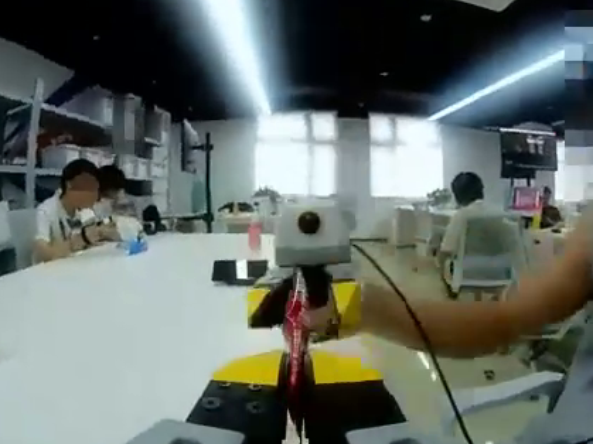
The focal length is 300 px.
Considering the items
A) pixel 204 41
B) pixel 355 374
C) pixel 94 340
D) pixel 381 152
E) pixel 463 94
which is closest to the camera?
pixel 355 374

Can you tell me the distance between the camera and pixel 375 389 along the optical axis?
7.5 centimetres

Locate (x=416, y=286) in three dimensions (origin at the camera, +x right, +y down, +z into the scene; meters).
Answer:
(1.248, 0.679, 2.894)

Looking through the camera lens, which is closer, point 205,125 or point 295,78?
point 295,78

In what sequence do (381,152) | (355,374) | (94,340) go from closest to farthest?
(355,374)
(94,340)
(381,152)

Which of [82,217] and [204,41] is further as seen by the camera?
[204,41]

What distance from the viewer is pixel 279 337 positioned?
527 mm

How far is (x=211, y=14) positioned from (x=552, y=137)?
3.378 metres

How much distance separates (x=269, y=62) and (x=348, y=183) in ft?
7.746

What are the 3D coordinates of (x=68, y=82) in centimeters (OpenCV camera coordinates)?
(-262.9, -155.6, 239.2)

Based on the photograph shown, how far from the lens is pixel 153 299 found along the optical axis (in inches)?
27.55

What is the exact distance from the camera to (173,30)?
237.1 cm

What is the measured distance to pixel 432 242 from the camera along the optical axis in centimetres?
388.4

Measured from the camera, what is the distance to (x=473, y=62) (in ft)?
9.260

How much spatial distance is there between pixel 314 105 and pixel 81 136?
3608 mm

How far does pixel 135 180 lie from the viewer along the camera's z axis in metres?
3.448

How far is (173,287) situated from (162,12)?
100.80 inches

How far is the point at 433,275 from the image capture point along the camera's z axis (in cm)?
322.7

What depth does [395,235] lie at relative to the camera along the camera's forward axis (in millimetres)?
4749

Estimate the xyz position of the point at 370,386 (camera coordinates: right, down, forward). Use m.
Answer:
(0.021, 0.049, 0.077)

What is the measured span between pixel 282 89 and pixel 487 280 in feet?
12.755

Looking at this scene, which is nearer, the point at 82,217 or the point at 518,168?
the point at 82,217

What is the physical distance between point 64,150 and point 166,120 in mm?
2391
